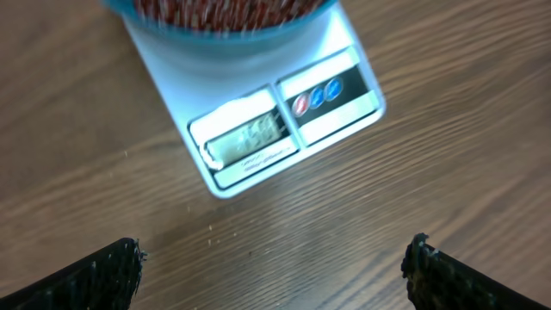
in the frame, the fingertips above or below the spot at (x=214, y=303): above
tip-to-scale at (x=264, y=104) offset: 0.8 centimetres to the left, then 1.3 centimetres up, then 13.7 centimetres forward
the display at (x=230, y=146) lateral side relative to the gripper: left
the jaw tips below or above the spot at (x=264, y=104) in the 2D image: below
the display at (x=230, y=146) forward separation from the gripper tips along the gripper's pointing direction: 12.1 centimetres
